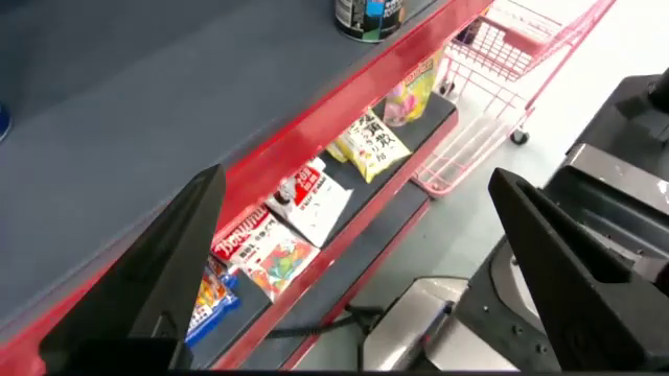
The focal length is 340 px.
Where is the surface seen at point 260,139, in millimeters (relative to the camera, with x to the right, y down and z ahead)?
(-55, -41, 257)

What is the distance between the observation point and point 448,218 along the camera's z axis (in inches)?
51.02

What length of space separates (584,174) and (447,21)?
24.9cm

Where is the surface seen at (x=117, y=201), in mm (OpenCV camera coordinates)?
(-144, 4, 226)

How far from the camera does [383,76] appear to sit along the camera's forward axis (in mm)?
321

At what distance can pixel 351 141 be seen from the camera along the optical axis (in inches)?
29.27

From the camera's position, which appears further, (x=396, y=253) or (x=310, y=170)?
(x=396, y=253)

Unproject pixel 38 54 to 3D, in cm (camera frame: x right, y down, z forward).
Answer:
(-26.1, -12.4, 29.9)

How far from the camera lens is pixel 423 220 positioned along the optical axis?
1.280 meters

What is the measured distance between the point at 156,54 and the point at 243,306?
1.397ft

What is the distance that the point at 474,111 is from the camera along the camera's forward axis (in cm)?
152.5

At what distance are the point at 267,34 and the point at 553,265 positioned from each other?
1.019 feet

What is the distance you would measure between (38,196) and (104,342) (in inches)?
8.96

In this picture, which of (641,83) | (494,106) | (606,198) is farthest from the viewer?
(494,106)

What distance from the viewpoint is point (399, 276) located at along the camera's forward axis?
46.36 inches

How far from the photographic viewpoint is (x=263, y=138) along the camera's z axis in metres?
0.258

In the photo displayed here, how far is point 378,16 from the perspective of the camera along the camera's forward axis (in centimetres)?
30.1

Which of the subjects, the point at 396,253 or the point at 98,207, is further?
the point at 396,253

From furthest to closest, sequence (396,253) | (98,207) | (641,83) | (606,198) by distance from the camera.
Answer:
(396,253) → (641,83) → (606,198) → (98,207)

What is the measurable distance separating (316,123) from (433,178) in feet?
3.483

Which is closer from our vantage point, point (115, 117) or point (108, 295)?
point (108, 295)

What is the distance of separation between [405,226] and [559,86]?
4.115ft

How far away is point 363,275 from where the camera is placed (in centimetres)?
106.1
